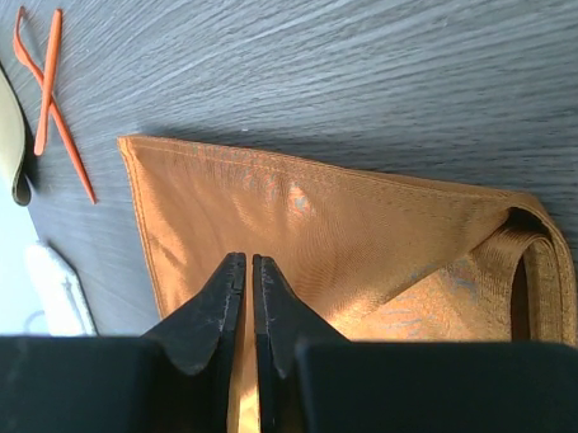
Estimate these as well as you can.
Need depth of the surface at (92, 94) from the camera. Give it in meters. around 0.34 meters
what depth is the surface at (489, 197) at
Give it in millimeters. around 122 millimeters
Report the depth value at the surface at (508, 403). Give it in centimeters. around 3 centimeters
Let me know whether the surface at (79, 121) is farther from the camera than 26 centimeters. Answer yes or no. yes
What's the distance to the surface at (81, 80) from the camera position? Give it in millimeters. around 343 millimeters
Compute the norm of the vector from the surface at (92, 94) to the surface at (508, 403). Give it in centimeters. around 35 centimeters
